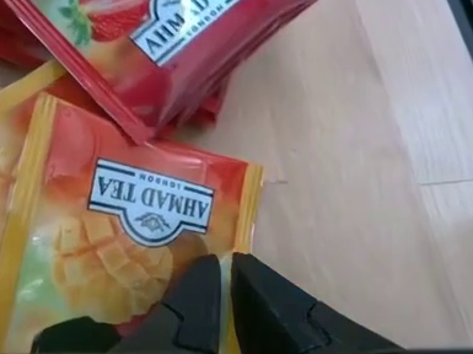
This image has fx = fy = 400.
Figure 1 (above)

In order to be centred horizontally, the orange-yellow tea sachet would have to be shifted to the right.
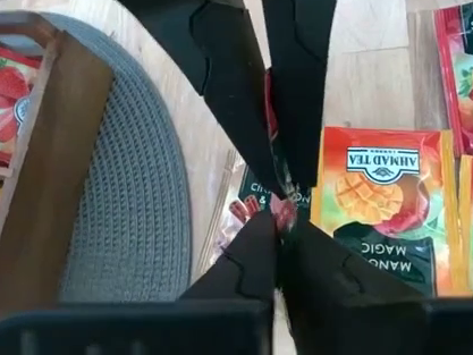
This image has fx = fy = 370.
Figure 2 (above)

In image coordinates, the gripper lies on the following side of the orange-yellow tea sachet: left.
